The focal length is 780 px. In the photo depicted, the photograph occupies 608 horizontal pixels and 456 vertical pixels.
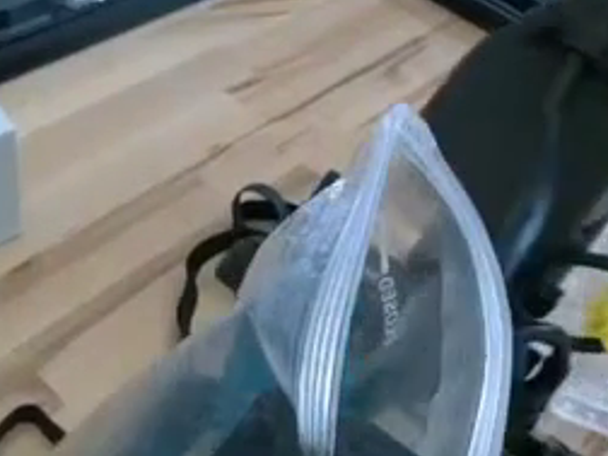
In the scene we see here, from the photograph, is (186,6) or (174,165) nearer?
(174,165)

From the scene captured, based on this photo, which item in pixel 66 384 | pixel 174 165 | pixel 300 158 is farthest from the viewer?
pixel 300 158

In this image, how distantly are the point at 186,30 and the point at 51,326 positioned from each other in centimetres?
31.5

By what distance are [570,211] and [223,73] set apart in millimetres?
395

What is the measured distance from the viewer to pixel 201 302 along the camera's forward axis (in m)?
0.436

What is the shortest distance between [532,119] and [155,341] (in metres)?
0.238

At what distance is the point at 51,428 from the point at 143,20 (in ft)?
1.240

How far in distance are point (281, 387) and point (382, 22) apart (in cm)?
63.4

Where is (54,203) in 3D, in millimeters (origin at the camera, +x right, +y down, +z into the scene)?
(-153, -15, 466)

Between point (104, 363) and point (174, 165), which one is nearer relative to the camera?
point (104, 363)

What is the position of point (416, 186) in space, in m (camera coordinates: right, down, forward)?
(0.020, -0.007, 0.148)

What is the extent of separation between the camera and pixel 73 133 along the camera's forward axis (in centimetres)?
51.5

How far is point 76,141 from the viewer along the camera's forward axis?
51.0 centimetres

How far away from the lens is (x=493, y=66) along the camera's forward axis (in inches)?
10.25

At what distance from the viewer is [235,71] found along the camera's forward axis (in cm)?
60.7

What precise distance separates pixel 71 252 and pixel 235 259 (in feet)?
0.313

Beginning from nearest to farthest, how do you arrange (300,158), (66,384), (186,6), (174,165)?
(66,384)
(174,165)
(300,158)
(186,6)

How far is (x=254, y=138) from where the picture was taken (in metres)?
0.555

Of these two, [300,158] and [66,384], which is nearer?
[66,384]

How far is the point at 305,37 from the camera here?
663 millimetres

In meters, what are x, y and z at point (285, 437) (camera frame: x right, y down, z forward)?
(-0.002, 0.023, 0.085)

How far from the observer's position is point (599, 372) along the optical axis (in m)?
0.470

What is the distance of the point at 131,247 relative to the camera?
0.455m
